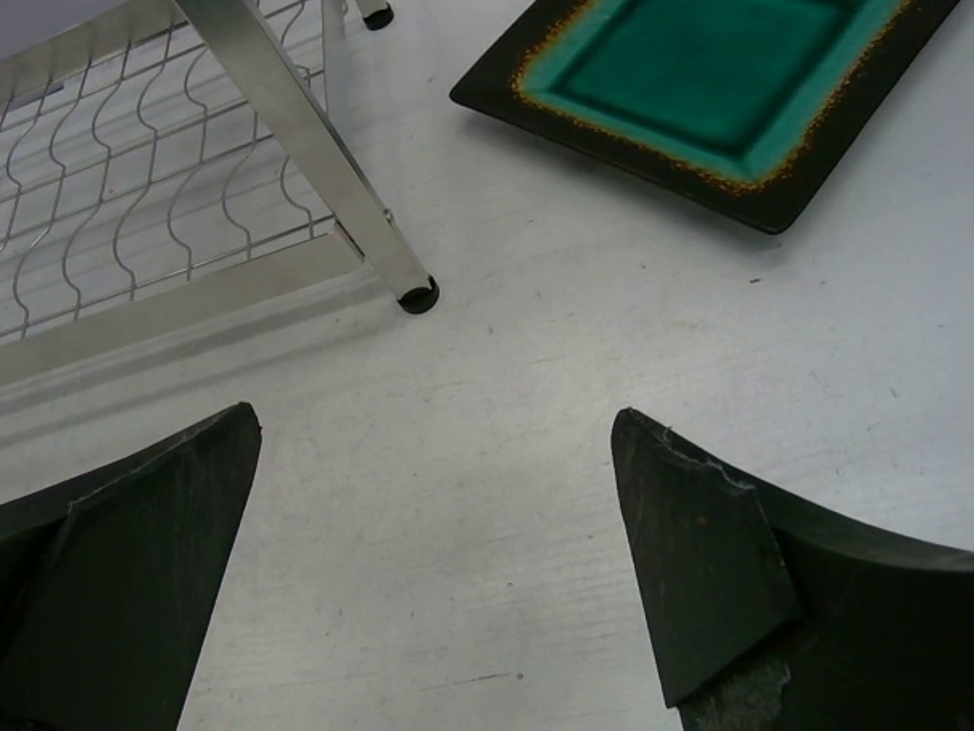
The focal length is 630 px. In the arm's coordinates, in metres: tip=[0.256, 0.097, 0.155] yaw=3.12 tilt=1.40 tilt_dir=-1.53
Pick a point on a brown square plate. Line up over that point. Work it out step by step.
Brown square plate: pixel (722, 79)
Going straight down, the gripper lands at: (555, 547)
Error right in the picture ≈ 0.110 m
Error up in the picture ≈ 0.234 m
Picture right, in the arm's axes = (cos(yaw), sin(yaw)) = (cos(3.12), sin(3.12)) = (-1.000, 0.022)
Picture up, in the arm's axes = (-sin(yaw), cos(yaw)) = (-0.022, -1.000)
Move = error right × picture right + error up × picture up = 0.110 × (-1.000, 0.022) + 0.234 × (-0.022, -1.000) = (-0.115, -0.232) m
Target = tip + move = (0.256, 0.097) + (-0.115, -0.232) = (0.141, -0.135) m
Distance to move = √((-0.115)² + (-0.232)²) = 0.259 m
Lined up before the move (within 0.02 m)? 0.259 ≥ 0.02, so no
